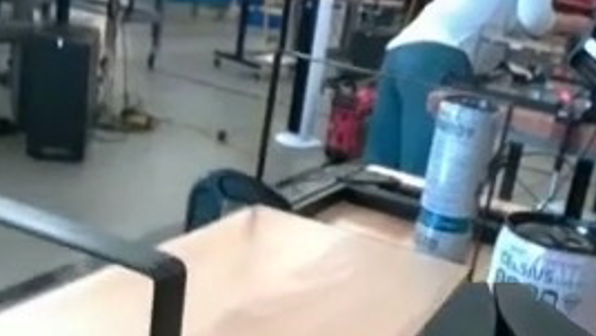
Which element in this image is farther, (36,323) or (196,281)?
(196,281)

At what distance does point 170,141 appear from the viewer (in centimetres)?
419.2

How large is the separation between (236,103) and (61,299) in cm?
480.4

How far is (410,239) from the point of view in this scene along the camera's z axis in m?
0.742

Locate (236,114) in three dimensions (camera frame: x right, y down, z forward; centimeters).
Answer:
(-37.7, -34.9, 492.2)

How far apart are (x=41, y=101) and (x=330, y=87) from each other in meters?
1.385

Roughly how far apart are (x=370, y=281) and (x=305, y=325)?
0.285ft

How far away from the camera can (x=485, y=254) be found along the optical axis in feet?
2.370

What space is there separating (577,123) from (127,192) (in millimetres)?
2146

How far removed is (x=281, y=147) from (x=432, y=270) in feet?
11.209

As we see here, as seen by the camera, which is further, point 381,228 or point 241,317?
point 381,228

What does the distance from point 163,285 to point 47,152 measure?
12.172ft

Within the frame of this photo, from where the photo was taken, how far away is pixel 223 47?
5115 millimetres

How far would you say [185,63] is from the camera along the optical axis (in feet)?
17.792

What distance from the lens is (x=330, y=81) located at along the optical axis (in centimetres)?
385.6

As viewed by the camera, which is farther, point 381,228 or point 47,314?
point 381,228

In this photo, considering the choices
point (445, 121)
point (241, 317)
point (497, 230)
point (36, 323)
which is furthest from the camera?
point (497, 230)

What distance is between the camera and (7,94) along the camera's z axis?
4.150m

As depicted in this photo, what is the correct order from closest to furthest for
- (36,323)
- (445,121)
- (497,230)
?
(36,323), (445,121), (497,230)

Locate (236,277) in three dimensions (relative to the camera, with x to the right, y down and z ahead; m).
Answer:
(-0.039, 0.073, 0.496)

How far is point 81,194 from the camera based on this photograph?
3.248 meters

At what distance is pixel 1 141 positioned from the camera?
3796mm

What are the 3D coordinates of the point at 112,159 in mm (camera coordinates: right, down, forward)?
(-882, -40, 3747)
